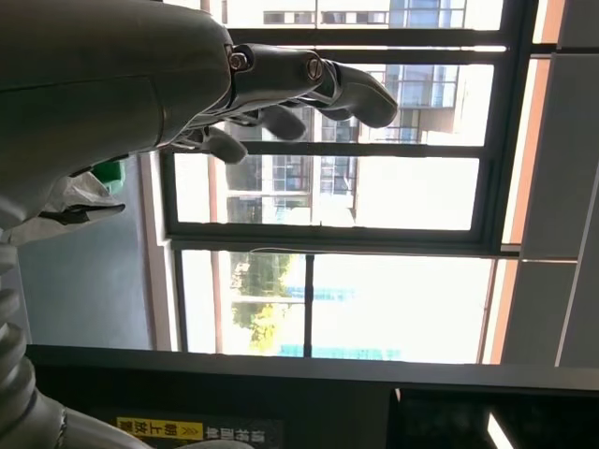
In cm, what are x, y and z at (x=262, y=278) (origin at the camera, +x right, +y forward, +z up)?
(-28.3, 304.7, -40.6)

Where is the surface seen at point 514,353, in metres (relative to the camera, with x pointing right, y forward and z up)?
(1.457, 2.774, -0.876)

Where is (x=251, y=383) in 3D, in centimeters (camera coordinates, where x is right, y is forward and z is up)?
(-4.9, 40.6, -16.2)

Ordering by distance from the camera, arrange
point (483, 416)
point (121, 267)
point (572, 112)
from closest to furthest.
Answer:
1. point (483, 416)
2. point (121, 267)
3. point (572, 112)

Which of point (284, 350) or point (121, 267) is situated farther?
point (284, 350)

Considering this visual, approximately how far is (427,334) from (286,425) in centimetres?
287.1

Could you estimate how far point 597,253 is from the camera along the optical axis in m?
2.39

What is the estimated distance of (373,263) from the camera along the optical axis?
293.5 centimetres

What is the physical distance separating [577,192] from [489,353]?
1.27 m

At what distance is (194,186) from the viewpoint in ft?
9.29

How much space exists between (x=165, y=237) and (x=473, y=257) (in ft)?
6.98

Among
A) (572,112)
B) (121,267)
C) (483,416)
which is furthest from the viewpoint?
(572,112)

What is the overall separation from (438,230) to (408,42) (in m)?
1.22

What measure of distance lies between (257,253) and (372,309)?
0.95 meters

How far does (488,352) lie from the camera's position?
3.00 metres

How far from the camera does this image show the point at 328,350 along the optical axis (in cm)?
313.2

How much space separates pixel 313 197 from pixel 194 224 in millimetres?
871

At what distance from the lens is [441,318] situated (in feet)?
9.86

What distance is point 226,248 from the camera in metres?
2.86

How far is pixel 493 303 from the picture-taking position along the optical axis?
2.92 metres

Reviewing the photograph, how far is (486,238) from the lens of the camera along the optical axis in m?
2.75

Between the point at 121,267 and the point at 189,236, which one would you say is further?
the point at 189,236

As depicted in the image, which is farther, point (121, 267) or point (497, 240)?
point (497, 240)
